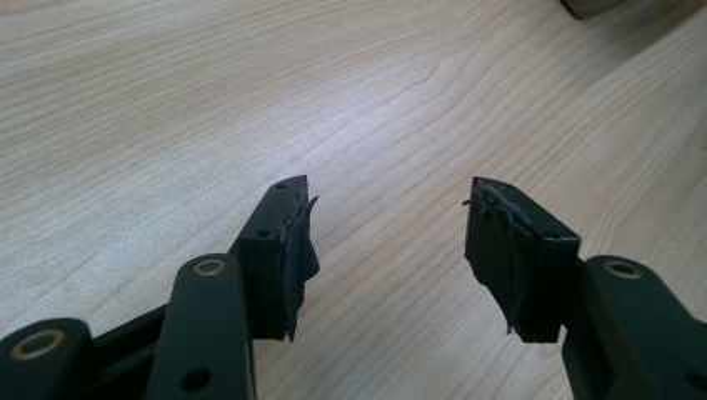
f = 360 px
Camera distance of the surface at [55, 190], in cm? 11.5 centimetres.
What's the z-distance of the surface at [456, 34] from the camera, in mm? 189 millimetres.
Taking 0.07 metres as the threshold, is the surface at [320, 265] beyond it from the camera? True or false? True.
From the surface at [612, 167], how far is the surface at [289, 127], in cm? 17.7 centimetres.
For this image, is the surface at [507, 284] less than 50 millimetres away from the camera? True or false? False.
